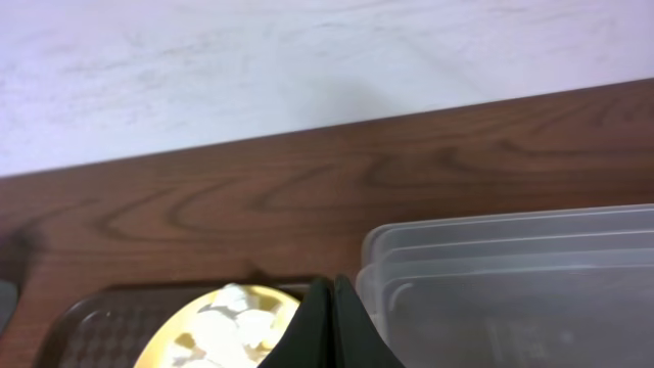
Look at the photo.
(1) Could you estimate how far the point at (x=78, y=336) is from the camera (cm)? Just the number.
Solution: 32.9
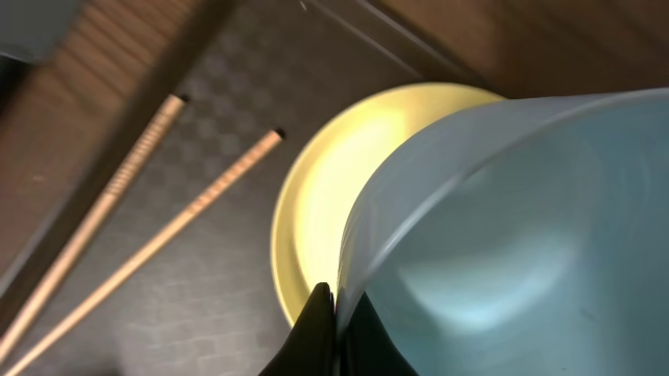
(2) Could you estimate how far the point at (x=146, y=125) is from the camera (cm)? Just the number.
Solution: 21.6
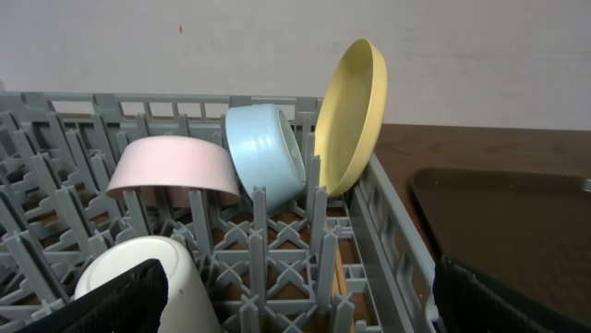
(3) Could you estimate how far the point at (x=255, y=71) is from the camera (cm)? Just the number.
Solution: 57.1
